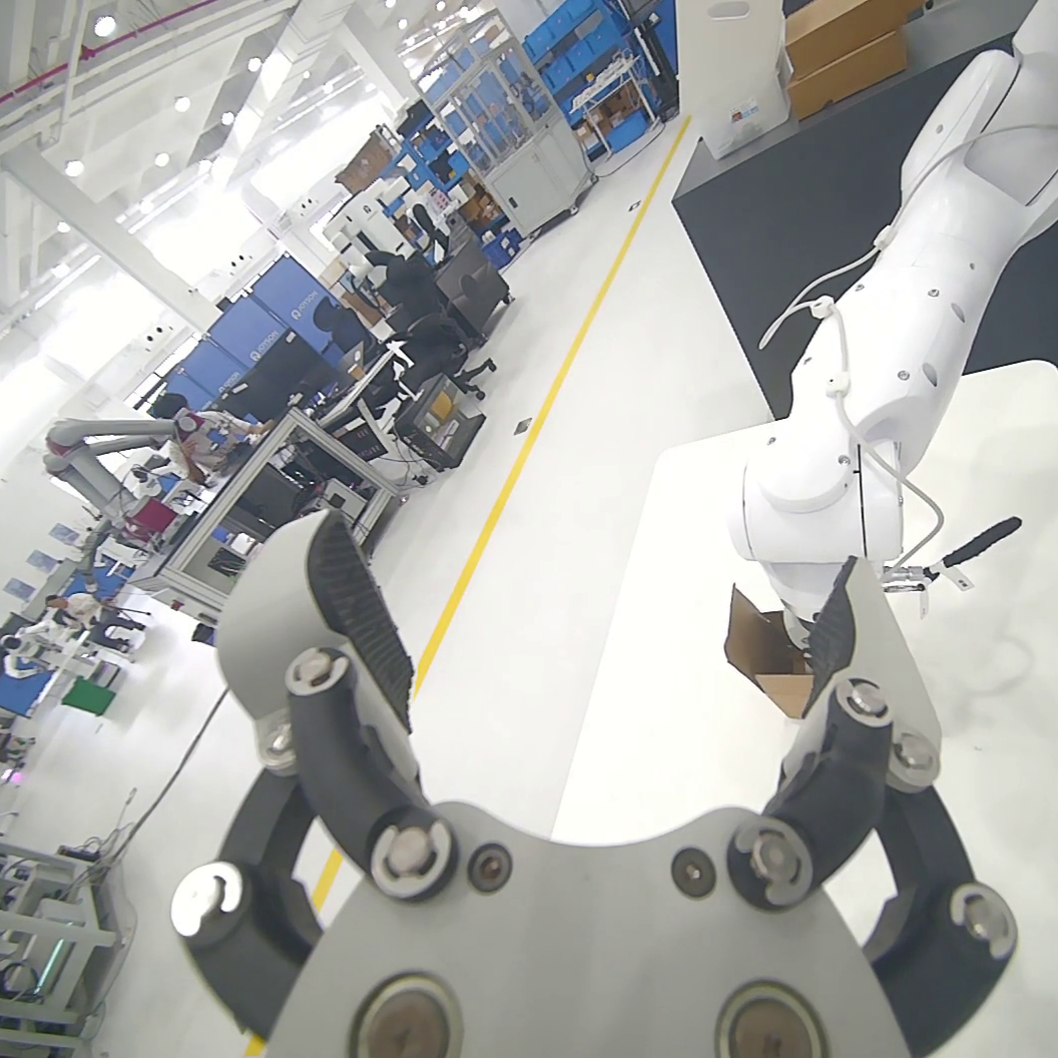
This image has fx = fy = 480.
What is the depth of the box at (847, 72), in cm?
80.0
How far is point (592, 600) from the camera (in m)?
1.773
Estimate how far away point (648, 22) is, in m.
5.128
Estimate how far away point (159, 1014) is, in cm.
187.0
